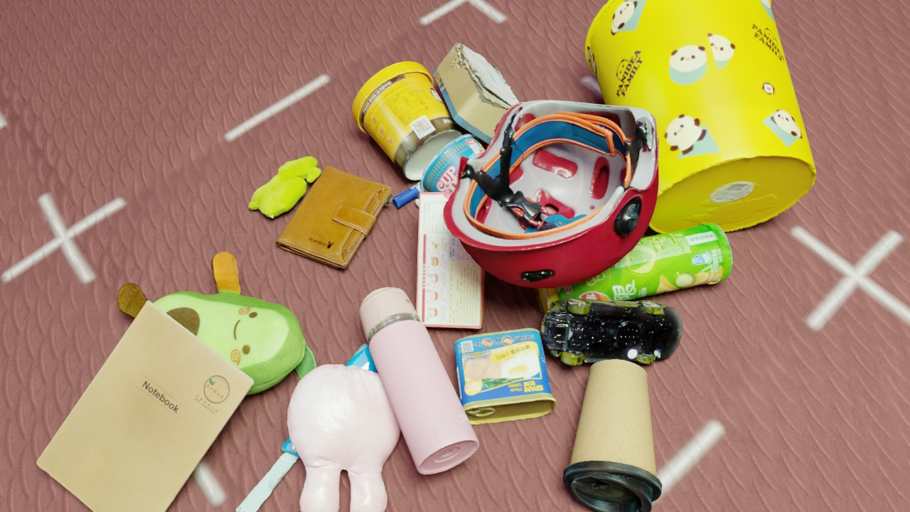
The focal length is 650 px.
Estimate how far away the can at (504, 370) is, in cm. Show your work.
Edges: (457, 382), (547, 370)
Real span across the line of sight ~ 9.8 cm
Apparent span = sqrt((547 - 457)**2 + (382 - 370)**2) = 91 px
Distance from the camera = focal length * real span / apparent span = 650 * 9.8 / 91 = 70.0 cm
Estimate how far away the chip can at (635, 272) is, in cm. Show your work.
Edges: (538, 291), (731, 252)
Real span across the line of sight ~ 22.8 cm
Apparent span = sqrt((731 - 538)**2 + (291 - 252)**2) = 197 px
Distance from the camera = focal length * real span / apparent span = 650 * 22.8 / 197 = 75.2 cm
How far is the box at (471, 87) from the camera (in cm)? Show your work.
Edges: (438, 64), (503, 116)
Real span across the line of sight ~ 10.8 cm
Apparent span = sqrt((503 - 438)**2 + (116 - 64)**2) = 83 px
Distance from the camera = focal length * real span / apparent span = 650 * 10.8 / 83 = 84.6 cm
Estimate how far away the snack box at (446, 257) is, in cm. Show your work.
Edges: (449, 194), (446, 328)
Real span across the line of sight ~ 15.5 cm
Apparent span = sqrt((449 - 446)**2 + (328 - 194)**2) = 134 px
Distance from the camera = focal length * real span / apparent span = 650 * 15.5 / 134 = 75.2 cm
